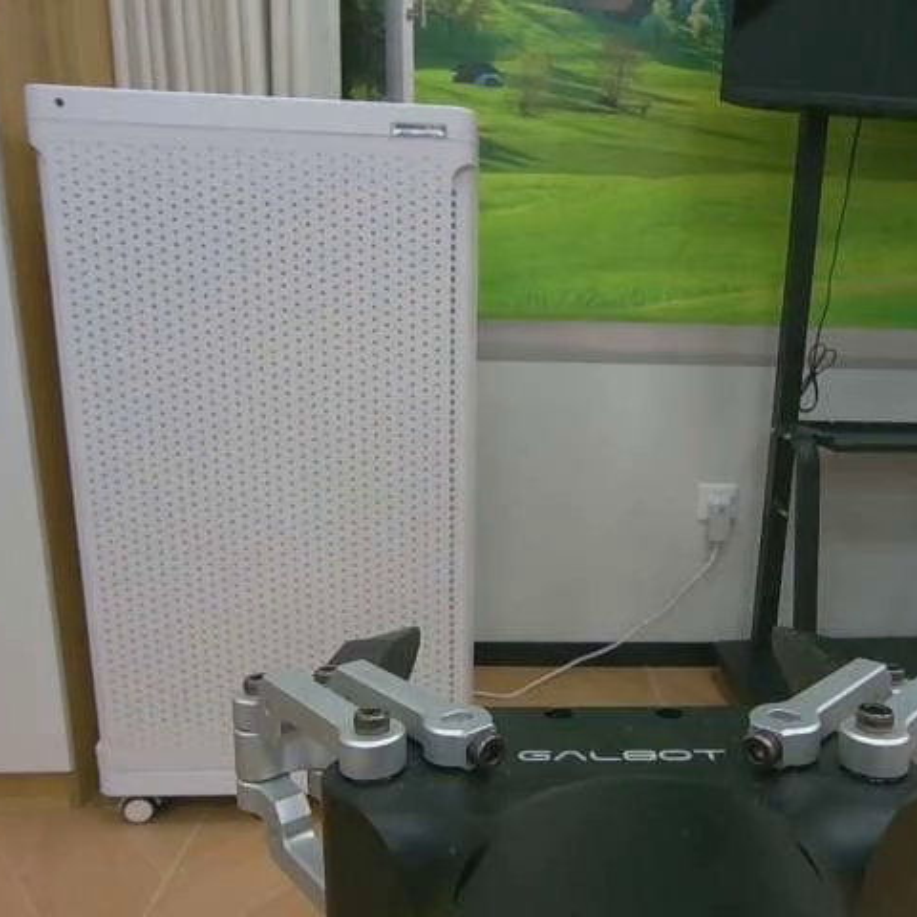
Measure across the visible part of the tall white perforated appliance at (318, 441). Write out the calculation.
Real size ≈ 55.1 cm
Edge pixels: (69, 441), (470, 441)
Size in the image = 470 - 69 = 401 px
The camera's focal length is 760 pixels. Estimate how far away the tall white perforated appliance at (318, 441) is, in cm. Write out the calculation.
Depth = focal length × real size / size in the image = 760 × 55.1 / 401 = 104.4 cm
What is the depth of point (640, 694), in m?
1.61
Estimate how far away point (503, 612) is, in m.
1.69
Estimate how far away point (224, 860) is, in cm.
110.4
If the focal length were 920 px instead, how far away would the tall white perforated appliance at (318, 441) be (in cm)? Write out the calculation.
Depth = focal length × real size / size in the image = 920 × 55.1 / 401 = 126.4 cm
